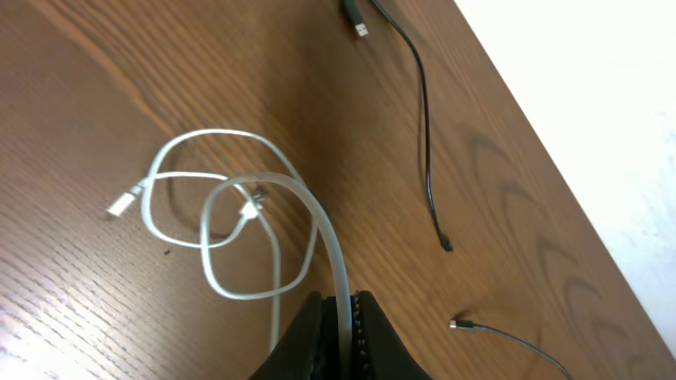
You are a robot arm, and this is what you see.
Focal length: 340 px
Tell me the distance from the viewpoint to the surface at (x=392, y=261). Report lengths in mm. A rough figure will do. 388
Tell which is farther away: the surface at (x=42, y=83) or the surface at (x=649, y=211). surface at (x=649, y=211)
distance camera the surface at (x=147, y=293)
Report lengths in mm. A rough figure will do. 286
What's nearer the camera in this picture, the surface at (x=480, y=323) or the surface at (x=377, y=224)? surface at (x=377, y=224)
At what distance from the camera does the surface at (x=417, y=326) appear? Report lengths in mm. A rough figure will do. 404
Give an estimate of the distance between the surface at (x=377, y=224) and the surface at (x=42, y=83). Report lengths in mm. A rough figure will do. 316
